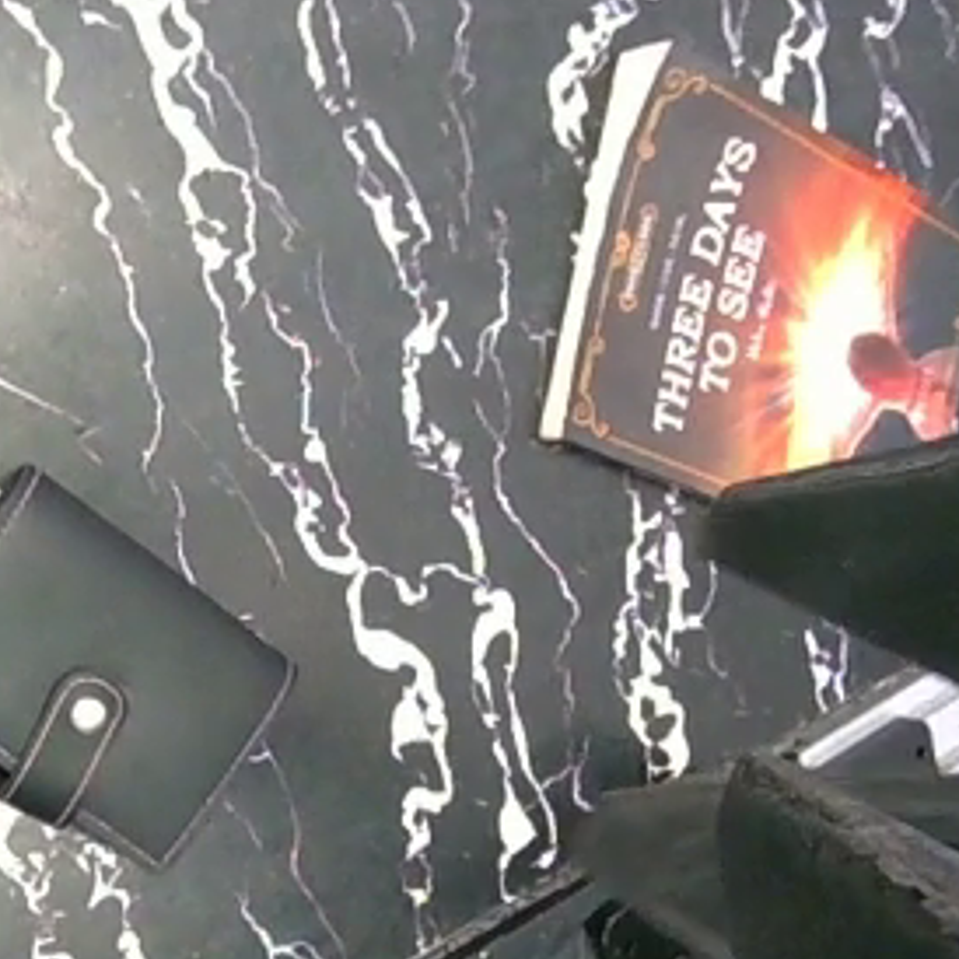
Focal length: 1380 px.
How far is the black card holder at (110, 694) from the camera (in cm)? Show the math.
Physical span: about 7.9 cm
Opposite edges: (1, 792), (165, 566)
Span in pixels = sqrt((165 - 1)^2 + (792 - 566)^2) = 279 px
Distance = focal length * physical span / span in pixels = 1380 * 7.9 / 279 = 39.1 cm
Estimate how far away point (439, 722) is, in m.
0.470
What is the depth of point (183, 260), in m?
0.411
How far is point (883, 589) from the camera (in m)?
0.245
